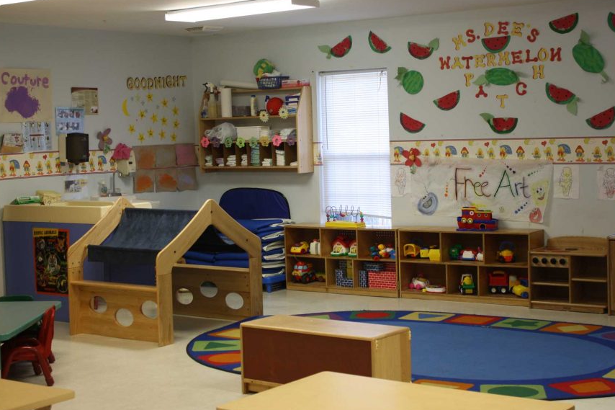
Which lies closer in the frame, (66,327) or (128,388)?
(128,388)

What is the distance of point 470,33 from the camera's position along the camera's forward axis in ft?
28.3

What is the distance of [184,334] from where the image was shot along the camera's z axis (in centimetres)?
735

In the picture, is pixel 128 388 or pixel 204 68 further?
pixel 204 68

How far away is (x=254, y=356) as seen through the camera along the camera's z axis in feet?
17.9

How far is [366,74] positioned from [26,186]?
12.3 ft

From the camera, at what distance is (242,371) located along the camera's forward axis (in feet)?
18.2

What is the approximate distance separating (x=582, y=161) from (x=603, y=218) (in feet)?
1.84

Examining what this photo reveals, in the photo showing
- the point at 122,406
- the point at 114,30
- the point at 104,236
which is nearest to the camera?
the point at 122,406

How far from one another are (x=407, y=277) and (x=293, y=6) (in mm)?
3090

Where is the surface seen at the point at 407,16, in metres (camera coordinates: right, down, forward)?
(1.04, -1.94, 8.96)

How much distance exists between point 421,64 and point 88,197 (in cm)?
374

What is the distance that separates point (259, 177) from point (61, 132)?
2.42 metres

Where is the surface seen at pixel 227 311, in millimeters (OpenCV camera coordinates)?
(-742, 985, 7950)

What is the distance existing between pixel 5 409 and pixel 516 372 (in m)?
3.60

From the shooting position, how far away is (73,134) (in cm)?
874

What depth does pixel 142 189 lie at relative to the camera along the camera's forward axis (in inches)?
384

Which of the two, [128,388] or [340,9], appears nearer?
[128,388]

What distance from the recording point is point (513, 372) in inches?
230

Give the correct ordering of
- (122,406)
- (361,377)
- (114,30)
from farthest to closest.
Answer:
1. (114,30)
2. (122,406)
3. (361,377)

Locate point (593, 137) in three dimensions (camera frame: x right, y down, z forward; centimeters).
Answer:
(265, -63, 808)

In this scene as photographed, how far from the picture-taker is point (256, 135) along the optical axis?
9.77 metres

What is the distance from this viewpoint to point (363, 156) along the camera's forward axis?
31.2 feet
